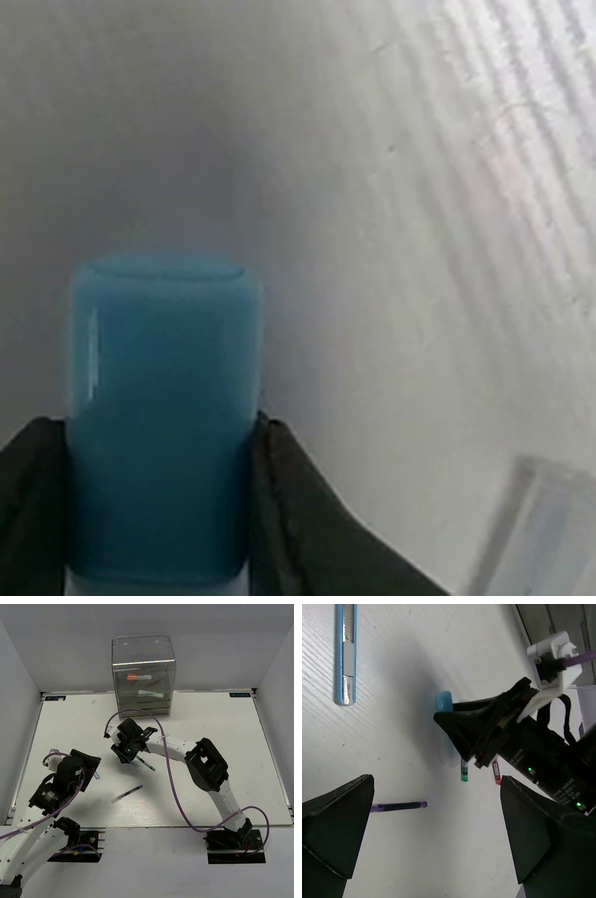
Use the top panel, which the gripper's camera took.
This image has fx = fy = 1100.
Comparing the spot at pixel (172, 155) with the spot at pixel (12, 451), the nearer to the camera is the spot at pixel (12, 451).
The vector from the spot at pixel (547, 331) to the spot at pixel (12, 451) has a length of 3 in.
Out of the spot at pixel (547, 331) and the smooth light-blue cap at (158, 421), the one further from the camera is the spot at pixel (547, 331).
